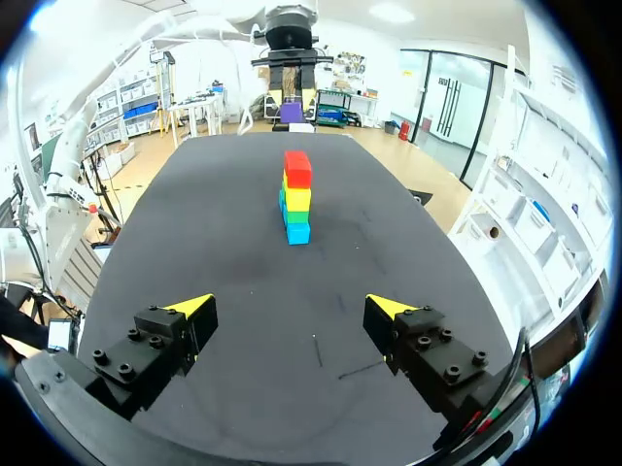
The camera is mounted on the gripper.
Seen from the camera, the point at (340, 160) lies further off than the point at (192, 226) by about 244 millimeters.
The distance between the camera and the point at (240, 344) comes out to 195 millimeters.
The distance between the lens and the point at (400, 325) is 65 millimeters.
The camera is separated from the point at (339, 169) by 529 millimeters.
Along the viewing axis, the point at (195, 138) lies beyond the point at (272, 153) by 109 millimeters.
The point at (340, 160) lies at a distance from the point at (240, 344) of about 533 millimeters.
